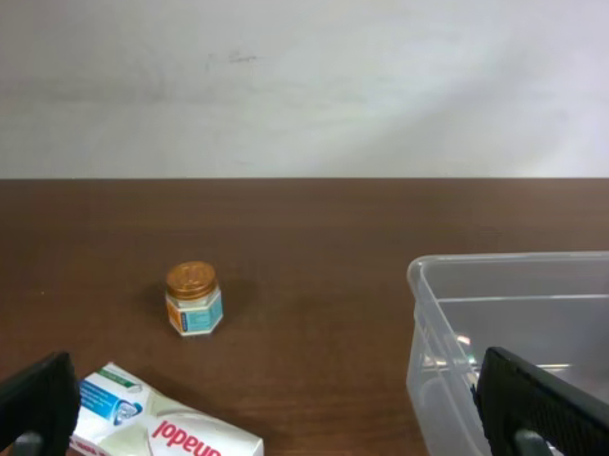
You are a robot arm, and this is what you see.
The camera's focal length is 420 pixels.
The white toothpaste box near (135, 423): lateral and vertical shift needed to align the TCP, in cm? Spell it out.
eight centimetres left, then thirteen centimetres down
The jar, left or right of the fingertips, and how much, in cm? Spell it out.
seven centimetres left
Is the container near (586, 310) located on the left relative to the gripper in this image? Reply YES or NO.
NO
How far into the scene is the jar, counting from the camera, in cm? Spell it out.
thirty-two centimetres
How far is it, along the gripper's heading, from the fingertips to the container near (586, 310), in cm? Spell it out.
sixteen centimetres
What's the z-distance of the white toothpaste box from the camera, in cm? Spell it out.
twenty-four centimetres
